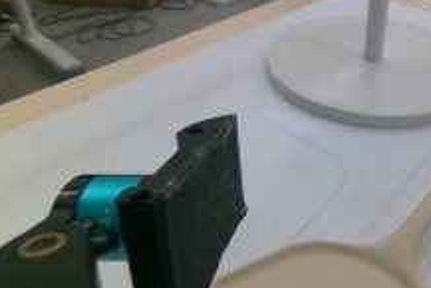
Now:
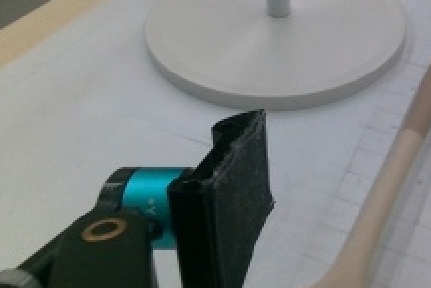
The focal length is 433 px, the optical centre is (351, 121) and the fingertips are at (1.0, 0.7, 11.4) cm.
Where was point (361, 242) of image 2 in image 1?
[416, 224]
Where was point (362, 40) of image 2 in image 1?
out of view
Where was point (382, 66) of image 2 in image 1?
out of view
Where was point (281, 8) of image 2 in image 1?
[375, 55]
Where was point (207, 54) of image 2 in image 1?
[313, 78]
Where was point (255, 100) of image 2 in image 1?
[346, 114]
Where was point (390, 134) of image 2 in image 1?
out of view
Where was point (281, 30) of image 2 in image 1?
[372, 70]
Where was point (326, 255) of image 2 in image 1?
[387, 229]
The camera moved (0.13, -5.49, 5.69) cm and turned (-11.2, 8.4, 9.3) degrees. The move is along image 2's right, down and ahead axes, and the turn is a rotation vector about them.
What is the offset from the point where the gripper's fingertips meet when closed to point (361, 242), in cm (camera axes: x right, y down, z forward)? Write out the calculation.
Match in image 1: (416, 224)
Lens distortion: small
Corrected for the turn = (416, 224) rotated by (11.2, -8.4, -9.3) degrees = (360, 131)
Parallax in y = 131 − 242 = -111 px
Pixels from centre = 131 − 121 = 10 px
Depth = (focal length × move down − pixels from centre × move ahead) ÷ parallax = (433 × (-5.49) − 10 × 5.69) ÷ (-111) = (-2377.17 − 56.9) ÷ (-111) = -2434.07 ÷ (-111) = 21.9 cm
Right of the camera = (x − centre x) × depth ÷ focal length = (361 − 351) × 21.9 ÷ 433 = 0.5 cm
Down from the camera = (y − centre y) × depth ÷ focal length = (242 − 121) × 21.9 ÷ 433 = 6.1 cm
From the fingertips = (right, down, depth) − fingertips = (0.5, 6.1, 21.9) − (1.0, 0.7, 11.4) = (-0.5, 5.4, 10.5) cm
Would closing now pinch that exact spot? no
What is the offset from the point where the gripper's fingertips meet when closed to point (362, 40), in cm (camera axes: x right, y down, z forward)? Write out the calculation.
Match in image 1: out of view, so can't triangulate
Depth ≈ 33.4 cm
Right of the camera = (x − centre x) × depth ÷ focal length = (362 − 351) × 33.4 ÷ 433 = 0.8 cm
Down from the camera = (y − centre y) × depth ÷ focal length = (40 − 121) × 33.4 ÷ 433 = -6.2 cm
From the fingertips = (right, down, depth) − fingertips = (0.8, -6.2, 33.4) − (1.0, 0.7, 11.4) = (-0.2, -6.9, 22.0) cm
Would closing now pinch that exact spot? no
